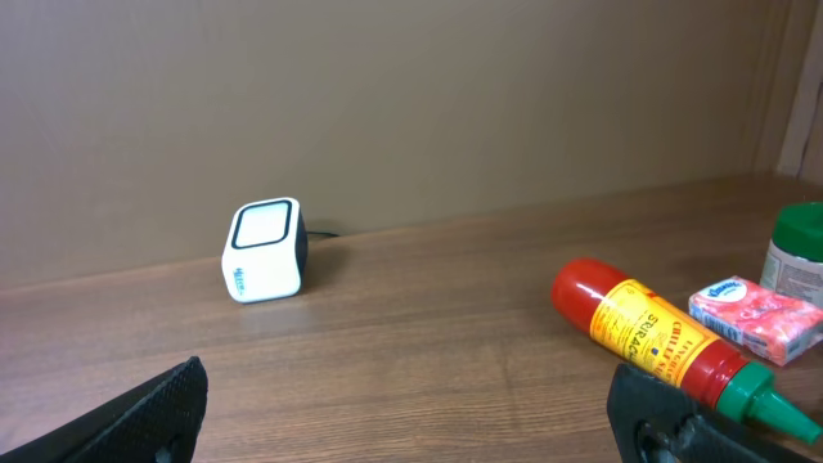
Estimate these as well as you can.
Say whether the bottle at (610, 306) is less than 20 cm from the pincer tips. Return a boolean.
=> false
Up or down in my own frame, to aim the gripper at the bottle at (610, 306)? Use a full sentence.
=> In the gripper's frame, pointing straight at the bottle at (610, 306) requires the gripper to move down.
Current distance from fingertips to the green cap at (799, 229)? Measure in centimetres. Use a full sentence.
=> The green cap at (799, 229) lies roughly 38.2 cm from the fingertips.
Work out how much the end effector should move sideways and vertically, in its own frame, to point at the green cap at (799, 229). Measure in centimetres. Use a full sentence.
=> The alignment correction needed for the green cap at (799, 229) in the gripper frame is 30.3 cm right and 6.2 cm down.
